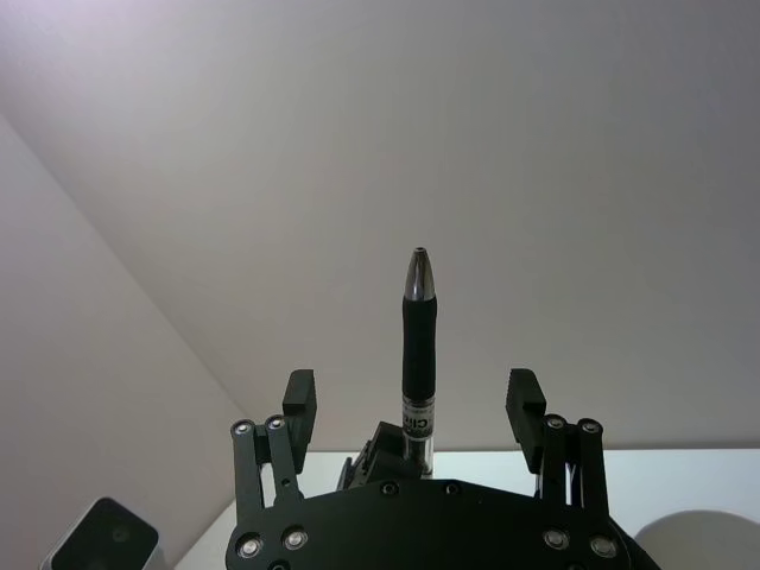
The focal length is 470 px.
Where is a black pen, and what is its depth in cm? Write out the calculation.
Location: (420, 303)
Opposite edges: (403, 361), (435, 361)
Span in the image = 435 - 403 = 32 px
Real span ≈ 1.1 cm
Depth = focal length × real span / span in the image = 470 × 1.1 / 32 = 16.2 cm
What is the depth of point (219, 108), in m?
0.51
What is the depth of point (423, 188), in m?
0.43
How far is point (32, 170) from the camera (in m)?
0.80
